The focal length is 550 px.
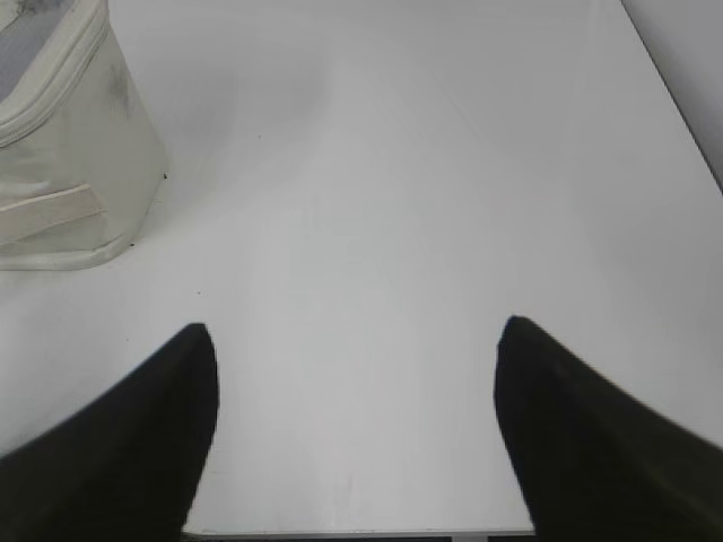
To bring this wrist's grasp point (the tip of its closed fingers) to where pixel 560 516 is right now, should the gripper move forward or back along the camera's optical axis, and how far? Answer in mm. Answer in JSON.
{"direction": "back", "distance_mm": 30}

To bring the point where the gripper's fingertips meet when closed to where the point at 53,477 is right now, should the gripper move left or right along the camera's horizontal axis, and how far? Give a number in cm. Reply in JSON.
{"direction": "left", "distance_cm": 3.7}

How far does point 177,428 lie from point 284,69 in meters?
0.473

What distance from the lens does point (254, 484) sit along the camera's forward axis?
30.5 cm

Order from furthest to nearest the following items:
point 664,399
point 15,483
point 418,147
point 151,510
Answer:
point 418,147 → point 664,399 → point 151,510 → point 15,483

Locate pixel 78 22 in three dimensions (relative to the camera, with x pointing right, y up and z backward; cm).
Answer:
(-16.3, 13.1, -31.9)

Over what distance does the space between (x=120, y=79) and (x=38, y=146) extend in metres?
0.090

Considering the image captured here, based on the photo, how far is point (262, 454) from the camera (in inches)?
12.42

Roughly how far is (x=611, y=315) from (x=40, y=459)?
0.360 meters

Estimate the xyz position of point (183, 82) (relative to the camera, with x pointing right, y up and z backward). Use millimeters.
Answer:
(-166, 154, -511)

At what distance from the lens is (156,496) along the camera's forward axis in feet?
0.293

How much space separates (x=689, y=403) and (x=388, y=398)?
0.585 feet

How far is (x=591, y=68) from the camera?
20.56 inches

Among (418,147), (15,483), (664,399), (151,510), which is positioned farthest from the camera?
(418,147)

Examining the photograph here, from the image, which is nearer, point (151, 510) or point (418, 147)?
point (151, 510)

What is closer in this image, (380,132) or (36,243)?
(36,243)

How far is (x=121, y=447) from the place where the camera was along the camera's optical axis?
7.7 cm

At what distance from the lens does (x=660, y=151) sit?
0.457m

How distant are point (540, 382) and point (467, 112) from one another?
421 mm

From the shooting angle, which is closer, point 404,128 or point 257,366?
point 257,366

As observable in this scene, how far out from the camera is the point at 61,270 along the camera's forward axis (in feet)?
1.271

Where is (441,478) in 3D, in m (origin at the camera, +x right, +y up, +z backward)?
(0.042, -0.125, -0.306)

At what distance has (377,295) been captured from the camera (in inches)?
14.89

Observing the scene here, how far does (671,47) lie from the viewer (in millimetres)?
545

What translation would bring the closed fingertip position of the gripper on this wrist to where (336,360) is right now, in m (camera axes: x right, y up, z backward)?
(-0.017, -0.044, -0.228)

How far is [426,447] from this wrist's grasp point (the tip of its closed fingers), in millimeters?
217

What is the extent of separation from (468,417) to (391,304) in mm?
88
